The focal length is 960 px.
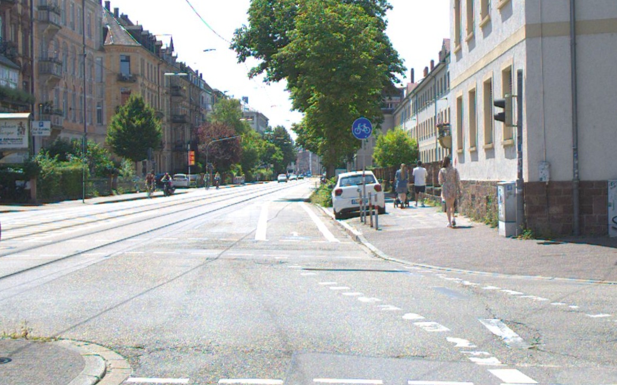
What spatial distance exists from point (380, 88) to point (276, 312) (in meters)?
39.6

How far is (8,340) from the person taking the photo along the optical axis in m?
8.34

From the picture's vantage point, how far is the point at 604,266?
15.1 m

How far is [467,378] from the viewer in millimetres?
7102

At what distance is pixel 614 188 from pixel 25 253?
37.8 ft

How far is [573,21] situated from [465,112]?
9.44 metres

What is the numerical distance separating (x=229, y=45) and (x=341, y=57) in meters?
11.0

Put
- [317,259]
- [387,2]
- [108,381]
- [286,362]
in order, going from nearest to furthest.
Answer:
[108,381] → [286,362] → [317,259] → [387,2]

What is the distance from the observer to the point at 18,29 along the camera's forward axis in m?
69.0

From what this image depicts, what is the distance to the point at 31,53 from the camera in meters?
71.9

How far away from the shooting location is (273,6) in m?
56.2

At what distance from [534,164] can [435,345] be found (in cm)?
1139

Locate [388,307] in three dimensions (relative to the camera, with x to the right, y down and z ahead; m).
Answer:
(0.89, 1.21, 10.63)

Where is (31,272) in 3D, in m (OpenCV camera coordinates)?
(-4.27, 1.18, 15.04)

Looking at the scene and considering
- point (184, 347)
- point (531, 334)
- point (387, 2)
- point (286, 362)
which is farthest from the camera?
point (387, 2)

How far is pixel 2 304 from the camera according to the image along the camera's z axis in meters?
11.2

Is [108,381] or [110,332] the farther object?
[110,332]

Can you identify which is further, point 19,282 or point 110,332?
point 19,282

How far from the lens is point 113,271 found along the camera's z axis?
14.8 m

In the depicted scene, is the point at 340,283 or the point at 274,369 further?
the point at 340,283

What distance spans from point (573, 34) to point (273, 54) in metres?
36.5

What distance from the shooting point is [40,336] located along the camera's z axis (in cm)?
878

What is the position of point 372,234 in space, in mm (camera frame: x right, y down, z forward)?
(1565, 968, 23345)
